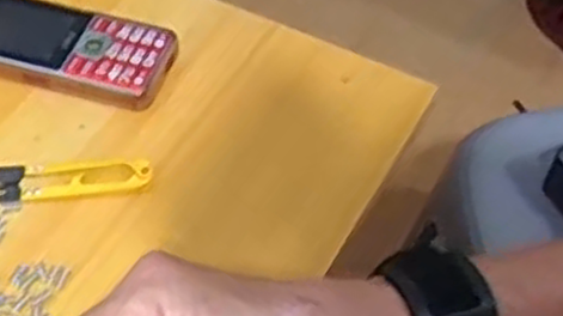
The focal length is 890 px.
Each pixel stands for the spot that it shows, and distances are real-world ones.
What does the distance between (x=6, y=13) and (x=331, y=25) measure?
0.90 m

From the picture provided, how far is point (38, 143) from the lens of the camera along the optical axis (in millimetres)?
511

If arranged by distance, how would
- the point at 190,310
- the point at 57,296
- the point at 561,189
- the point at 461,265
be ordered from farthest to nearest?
the point at 561,189, the point at 57,296, the point at 461,265, the point at 190,310

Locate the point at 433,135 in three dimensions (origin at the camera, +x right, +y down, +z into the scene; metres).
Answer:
(0.241, -0.035, 1.422)

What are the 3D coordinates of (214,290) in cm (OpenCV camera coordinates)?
(-2.3, 4.6, 31.1)

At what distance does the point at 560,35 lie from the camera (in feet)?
4.24

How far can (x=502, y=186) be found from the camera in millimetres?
739

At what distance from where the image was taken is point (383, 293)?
33.4 centimetres

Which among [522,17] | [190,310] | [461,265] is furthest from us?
[522,17]

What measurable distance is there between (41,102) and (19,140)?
2.8 centimetres

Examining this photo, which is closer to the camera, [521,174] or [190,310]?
[190,310]

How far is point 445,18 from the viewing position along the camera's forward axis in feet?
4.44

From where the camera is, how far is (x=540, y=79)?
52.01 inches

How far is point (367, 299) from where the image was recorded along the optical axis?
1.087 feet

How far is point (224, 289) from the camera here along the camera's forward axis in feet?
1.03

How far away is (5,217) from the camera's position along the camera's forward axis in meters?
0.47

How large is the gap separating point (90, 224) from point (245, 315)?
0.19 meters

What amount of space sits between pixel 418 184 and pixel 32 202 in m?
0.76

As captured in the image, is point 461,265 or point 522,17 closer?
point 461,265

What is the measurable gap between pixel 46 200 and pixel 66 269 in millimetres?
45

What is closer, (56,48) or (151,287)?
(151,287)

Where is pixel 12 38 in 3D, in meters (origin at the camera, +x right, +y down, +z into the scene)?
(-0.162, -0.072, 0.542)
